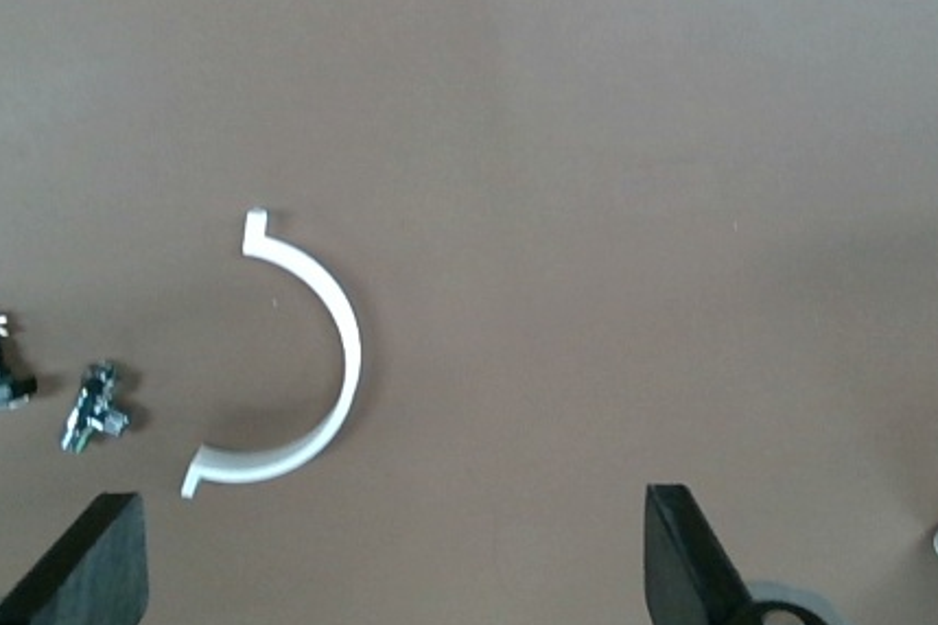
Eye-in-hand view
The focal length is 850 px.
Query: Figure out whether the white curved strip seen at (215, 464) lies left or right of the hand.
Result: left
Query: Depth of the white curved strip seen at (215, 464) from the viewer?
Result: ~56.0 cm
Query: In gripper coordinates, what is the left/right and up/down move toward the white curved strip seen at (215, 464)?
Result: left 14.8 cm / down 15.5 cm
